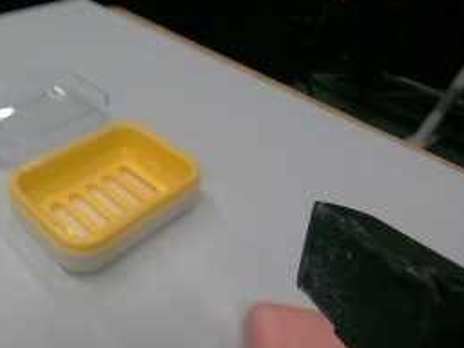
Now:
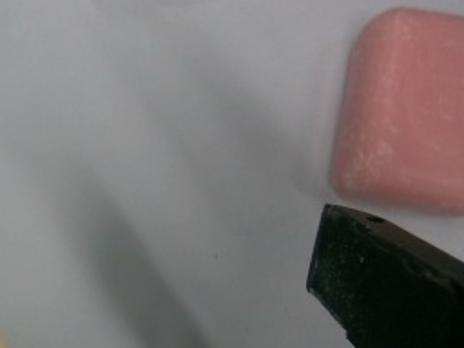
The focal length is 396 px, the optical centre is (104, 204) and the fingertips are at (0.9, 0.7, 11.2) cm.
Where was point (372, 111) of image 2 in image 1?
out of view
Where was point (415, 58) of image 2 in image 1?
[284, 339]
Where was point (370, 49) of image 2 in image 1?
[253, 330]
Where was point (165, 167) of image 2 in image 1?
out of view
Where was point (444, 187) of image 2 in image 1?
out of view
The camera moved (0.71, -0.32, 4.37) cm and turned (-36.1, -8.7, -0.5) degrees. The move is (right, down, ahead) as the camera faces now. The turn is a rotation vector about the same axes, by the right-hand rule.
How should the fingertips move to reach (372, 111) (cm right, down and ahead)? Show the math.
Match in image 1: out of view, so can't triangulate
Depth by eye ≈ 15.1 cm
Right of the camera = (x − centre x) × depth ÷ focal length = (372 − 104) × 15.1 ÷ 396 = 10.2 cm
Down from the camera = (y − centre y) × depth ÷ focal length = (111 − 204) × 15.1 ÷ 396 = -3.5 cm
Offset = (right, down, depth) − fingertips = (10.2, -3.5, 15.1) − (0.9, 0.7, 11.2) = (9.3, -4.2, 3.9) cm
Would closing now pinch that exact spot? no
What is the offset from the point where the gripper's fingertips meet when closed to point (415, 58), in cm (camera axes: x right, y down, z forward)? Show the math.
Match in image 1: (284, 339)
Lens distortion: small
With the camera's turn undone = (284, 339) rotated by (36.1, 8.7, 0.5) degrees = (361, 83)
Disparity in x = 361 − 415 = -54 px
Pixels from centre = 361 − 104 = 257 px
Depth = (focal length × move right − pixels from centre × move ahead) ÷ disparity = (396 × 0.71 − 257 × 4.37) ÷ (-54) = (281.16 − 1123.09) ÷ (-54) = -841.93 ÷ (-54) = 15.6 cm
Right of the camera ≈ 12.4 cm
Down from the camera ≈ -5.8 cm
Offset = (right, down, depth) − fingertips = (12.4, -5.8, 15.6) − (0.9, 0.7, 11.2) = (11.5, -6.5, 4.4) cm
Would closing now pinch that exact spot? no
